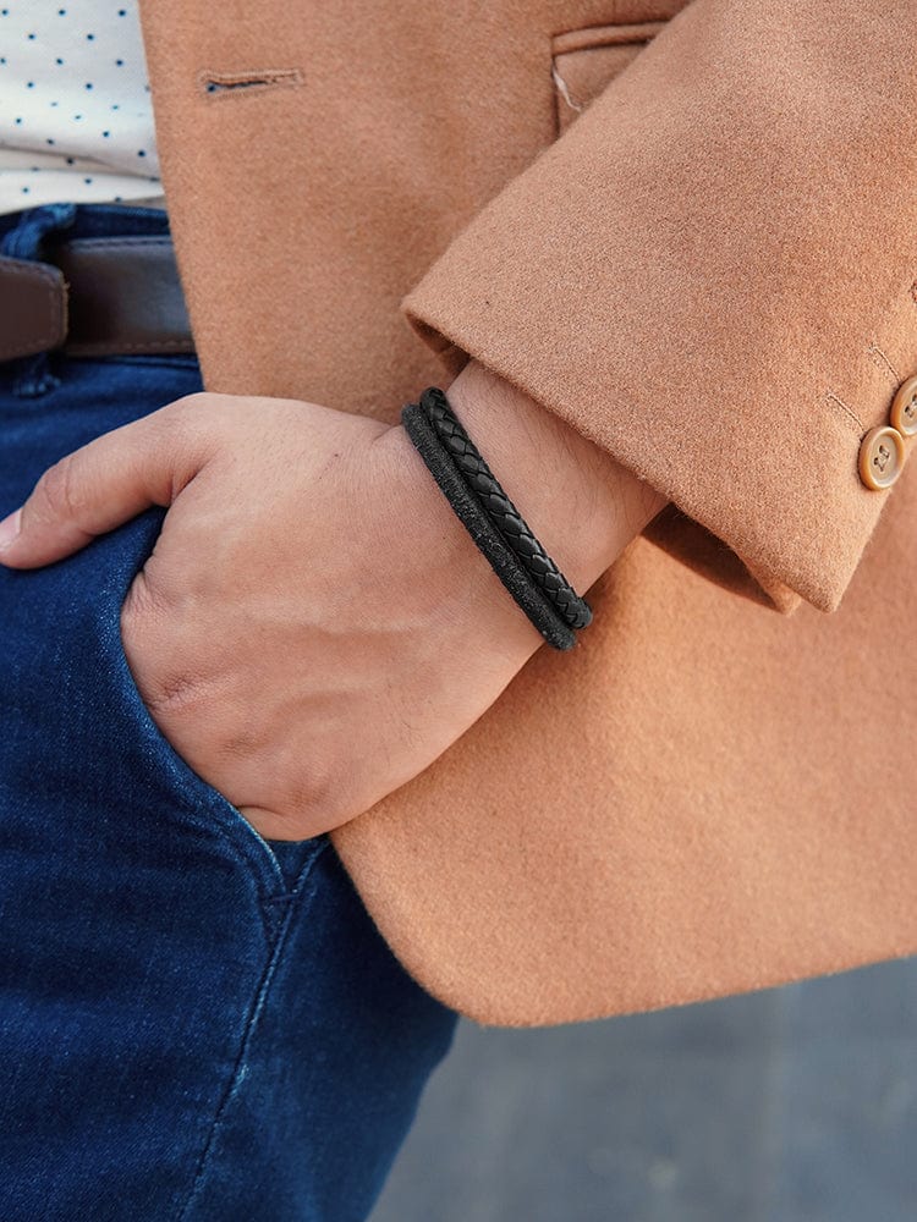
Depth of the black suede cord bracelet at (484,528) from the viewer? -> 36.8 cm
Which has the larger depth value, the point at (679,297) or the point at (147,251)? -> The point at (147,251)
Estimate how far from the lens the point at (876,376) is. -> 36.5 cm
